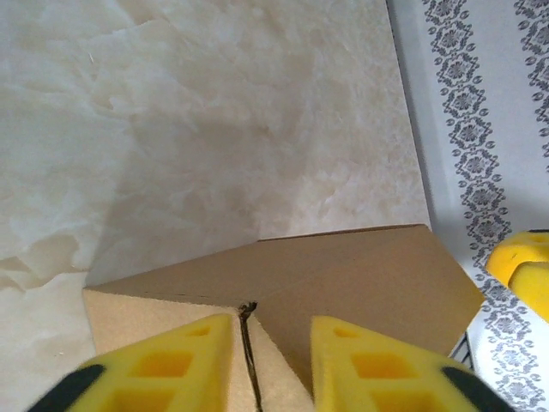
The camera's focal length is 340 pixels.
As seen in the photo, which lies farther from the camera: the spot at pixel (110, 246) or the box at (352, 275)? Answer in a sentence.
Answer: The spot at pixel (110, 246) is farther.
Looking at this photo, what's the depth of the spot at pixel (138, 339)? Tell me briefly.
Answer: Maybe 15.9 centimetres.
the depth at the spot at pixel (227, 128)? Tell me briefly.
Answer: 30.4 centimetres or so.
